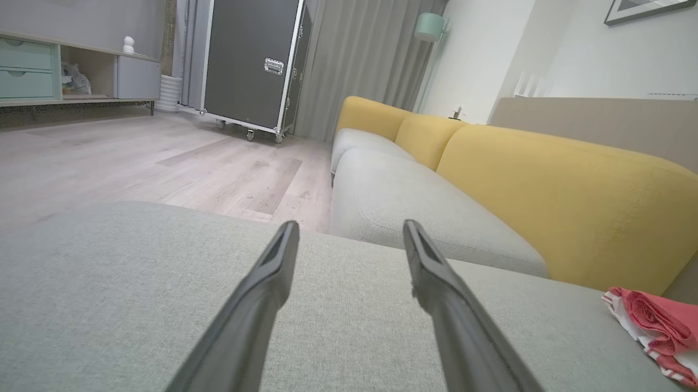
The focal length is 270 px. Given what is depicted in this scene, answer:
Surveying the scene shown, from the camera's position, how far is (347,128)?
2.64 metres

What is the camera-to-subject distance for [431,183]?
109.4cm

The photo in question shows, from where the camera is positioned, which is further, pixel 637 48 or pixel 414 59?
pixel 414 59

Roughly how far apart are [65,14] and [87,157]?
1.30 meters

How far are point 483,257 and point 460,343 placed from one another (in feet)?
2.21

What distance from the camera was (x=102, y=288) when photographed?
22.1cm

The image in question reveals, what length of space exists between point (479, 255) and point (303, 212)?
36.08 inches

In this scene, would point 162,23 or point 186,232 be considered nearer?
point 186,232

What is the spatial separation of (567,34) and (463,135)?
0.99 meters

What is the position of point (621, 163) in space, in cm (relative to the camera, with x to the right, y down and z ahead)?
(70.2, -11.3, 65.2)

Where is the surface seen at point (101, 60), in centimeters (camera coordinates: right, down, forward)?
(-176.3, -105.8, 181.1)

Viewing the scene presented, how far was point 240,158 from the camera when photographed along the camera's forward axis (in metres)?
1.93

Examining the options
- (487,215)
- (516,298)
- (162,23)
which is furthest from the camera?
(162,23)

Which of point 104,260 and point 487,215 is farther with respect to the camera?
point 487,215

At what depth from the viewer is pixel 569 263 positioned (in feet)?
2.30

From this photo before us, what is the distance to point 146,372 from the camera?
170mm

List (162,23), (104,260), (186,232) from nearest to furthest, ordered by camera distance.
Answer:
1. (104,260)
2. (186,232)
3. (162,23)

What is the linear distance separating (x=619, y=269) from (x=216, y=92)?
2.73 m

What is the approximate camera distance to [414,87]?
3453 mm

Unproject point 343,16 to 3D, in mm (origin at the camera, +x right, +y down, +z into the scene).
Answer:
(-59, -2267, 3105)

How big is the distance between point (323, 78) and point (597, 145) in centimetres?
312.7

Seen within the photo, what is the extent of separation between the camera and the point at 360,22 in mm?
3138

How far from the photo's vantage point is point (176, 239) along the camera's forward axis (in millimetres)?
315
